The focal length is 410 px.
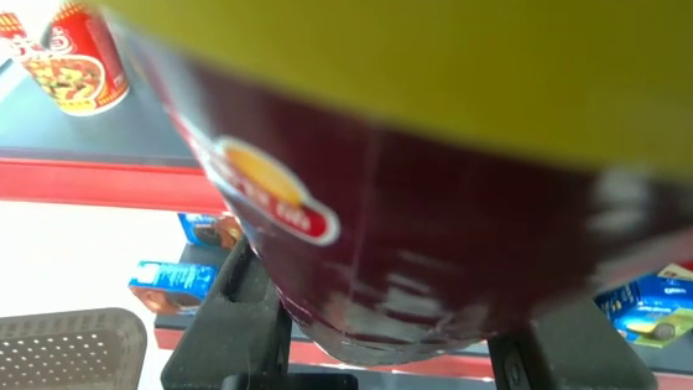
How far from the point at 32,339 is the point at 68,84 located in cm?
20.4

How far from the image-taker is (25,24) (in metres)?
0.303

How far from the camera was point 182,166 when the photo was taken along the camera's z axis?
33.4 centimetres

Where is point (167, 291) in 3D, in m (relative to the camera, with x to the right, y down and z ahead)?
(-0.278, 0.150, 0.638)

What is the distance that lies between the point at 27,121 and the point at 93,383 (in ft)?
0.773

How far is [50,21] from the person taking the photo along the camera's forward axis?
1.007ft

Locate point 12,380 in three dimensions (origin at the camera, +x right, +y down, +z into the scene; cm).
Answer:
(-27.0, 15.0, 33.1)

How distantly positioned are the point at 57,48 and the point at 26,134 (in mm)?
90

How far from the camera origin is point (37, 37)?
0.312 meters

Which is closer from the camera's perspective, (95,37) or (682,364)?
(95,37)

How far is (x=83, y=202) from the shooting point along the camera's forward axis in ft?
1.190

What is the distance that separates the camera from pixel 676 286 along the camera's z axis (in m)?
0.549

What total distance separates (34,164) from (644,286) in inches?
28.02

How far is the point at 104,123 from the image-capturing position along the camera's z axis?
36.6 centimetres

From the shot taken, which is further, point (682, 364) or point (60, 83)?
point (682, 364)

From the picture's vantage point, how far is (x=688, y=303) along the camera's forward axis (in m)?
0.535

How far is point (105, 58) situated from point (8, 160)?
0.119 m

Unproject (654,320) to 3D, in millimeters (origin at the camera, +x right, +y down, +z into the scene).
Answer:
(430, 175, 567)

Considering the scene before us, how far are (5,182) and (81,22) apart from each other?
6.28 inches

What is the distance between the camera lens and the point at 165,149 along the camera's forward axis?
345 mm

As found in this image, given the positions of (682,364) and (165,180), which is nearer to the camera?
(165,180)
